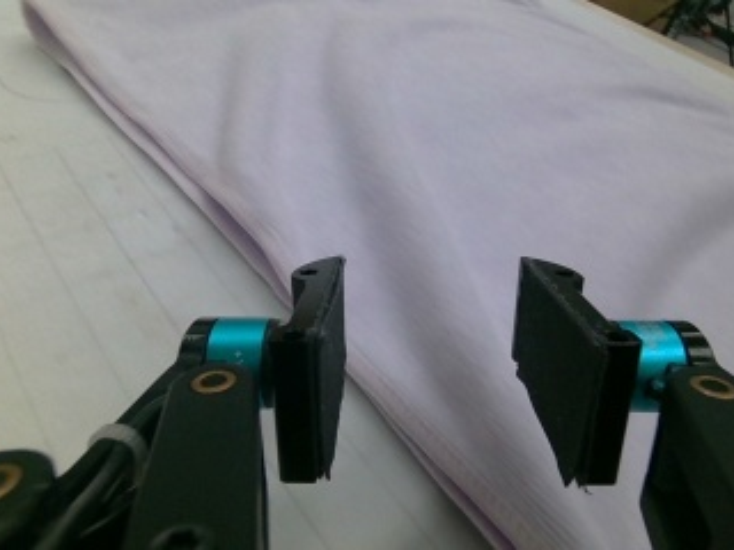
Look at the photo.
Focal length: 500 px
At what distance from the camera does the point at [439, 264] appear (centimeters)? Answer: 18.7 cm.
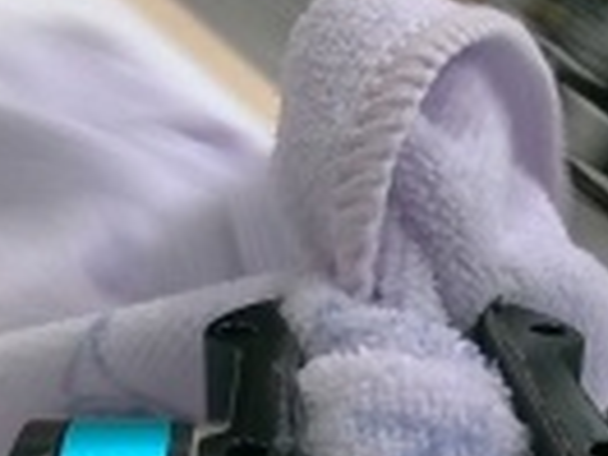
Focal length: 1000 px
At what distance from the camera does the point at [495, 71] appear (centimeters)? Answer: 14.5 cm.
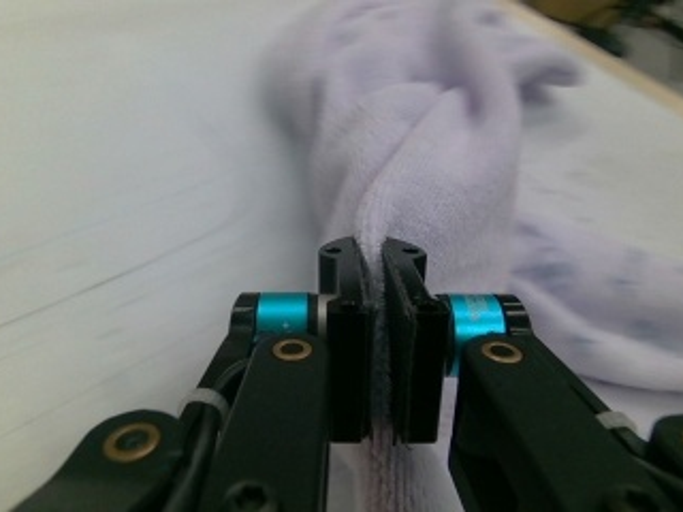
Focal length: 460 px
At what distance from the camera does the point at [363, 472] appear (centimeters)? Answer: 9.3 cm.
